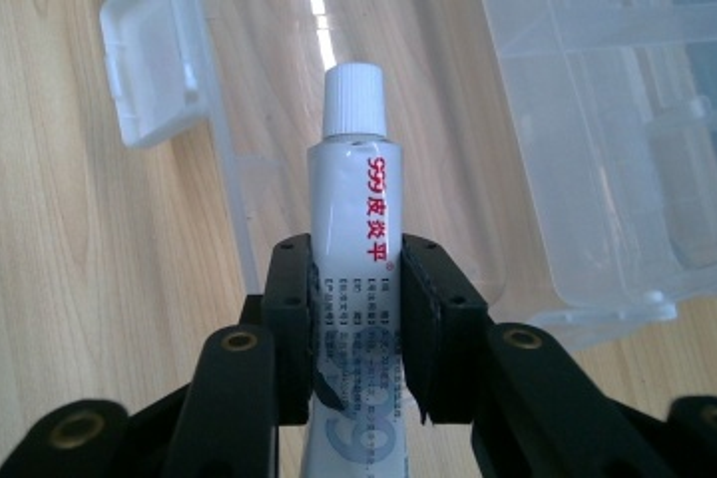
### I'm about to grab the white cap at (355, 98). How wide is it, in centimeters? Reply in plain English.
To fit around the white cap at (355, 98), the fingers should spread 1.4 centimeters.

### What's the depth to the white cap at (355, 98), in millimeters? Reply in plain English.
The distance from the camera to the white cap at (355, 98) is 98 millimeters.

